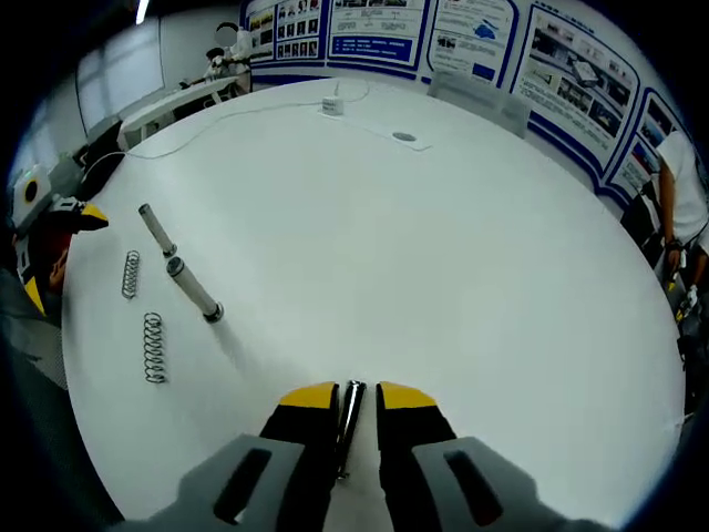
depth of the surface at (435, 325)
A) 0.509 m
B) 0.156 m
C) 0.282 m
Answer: B)
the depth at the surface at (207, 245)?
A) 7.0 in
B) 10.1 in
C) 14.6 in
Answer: A)
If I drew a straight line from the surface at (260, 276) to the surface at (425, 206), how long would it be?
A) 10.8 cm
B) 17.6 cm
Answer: B)
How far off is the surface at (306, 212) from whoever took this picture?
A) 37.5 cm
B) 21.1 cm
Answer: B)
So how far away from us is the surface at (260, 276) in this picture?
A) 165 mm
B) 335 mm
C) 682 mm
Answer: A)
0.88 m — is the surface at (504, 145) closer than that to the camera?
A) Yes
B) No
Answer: A)
